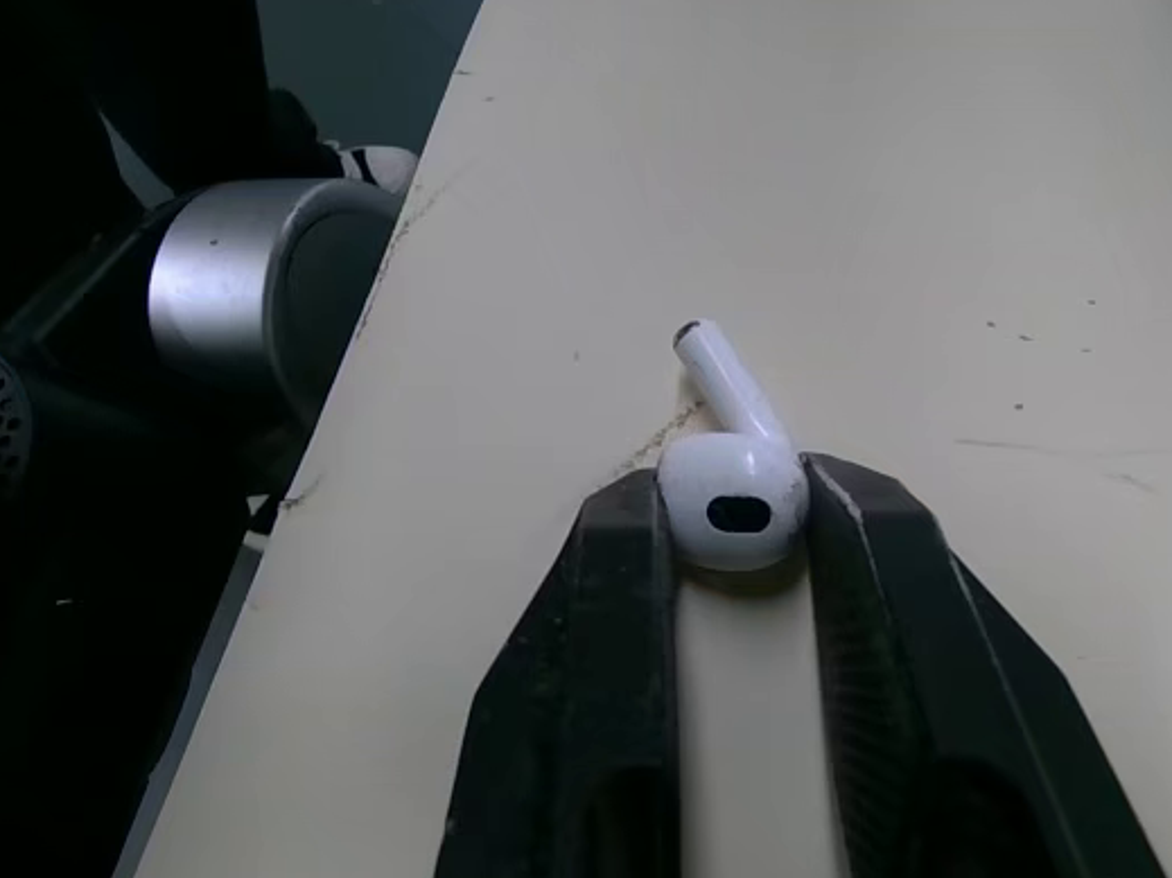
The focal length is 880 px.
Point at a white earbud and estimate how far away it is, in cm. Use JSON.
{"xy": [735, 486], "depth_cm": 9.0}
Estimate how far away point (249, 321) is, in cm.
23.8
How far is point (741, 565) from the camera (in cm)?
9.7
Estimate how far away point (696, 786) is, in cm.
8.7
